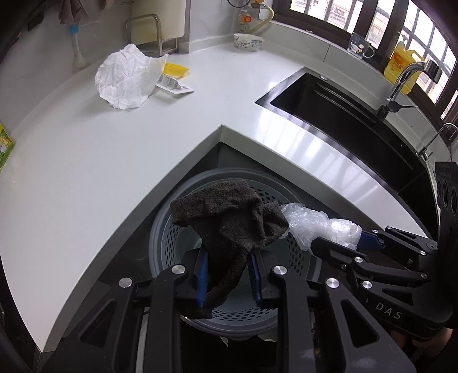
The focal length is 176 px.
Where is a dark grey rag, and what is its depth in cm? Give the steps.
Location: (229, 221)
Edge pixels: (170, 204), (243, 270)
Size in pixels = sqrt((243 - 170)^2 + (270 - 204)^2) = 98 px
True size: about 5.8 cm
Depth = focal length * true size / size in pixels = 176 * 5.8 / 98 = 10.4 cm
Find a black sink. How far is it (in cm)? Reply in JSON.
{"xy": [329, 115], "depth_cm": 53.0}
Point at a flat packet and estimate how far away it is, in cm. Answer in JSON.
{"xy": [174, 86], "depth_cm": 27.6}
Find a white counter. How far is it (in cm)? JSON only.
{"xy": [100, 172], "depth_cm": 19.1}
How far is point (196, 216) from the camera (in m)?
0.097
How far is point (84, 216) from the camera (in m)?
0.160
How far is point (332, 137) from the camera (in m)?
0.581
